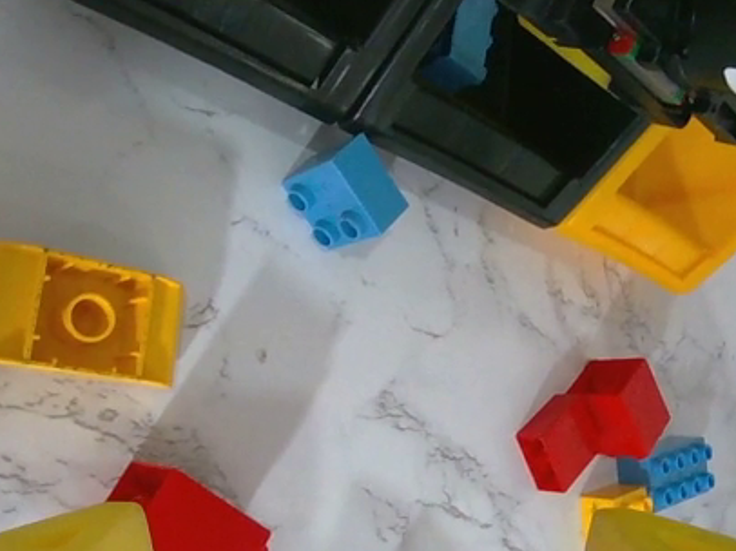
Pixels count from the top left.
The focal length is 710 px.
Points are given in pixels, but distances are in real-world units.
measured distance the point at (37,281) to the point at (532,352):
23.4 centimeters
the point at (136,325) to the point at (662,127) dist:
22.7 centimeters
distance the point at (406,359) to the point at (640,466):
16.2 centimeters
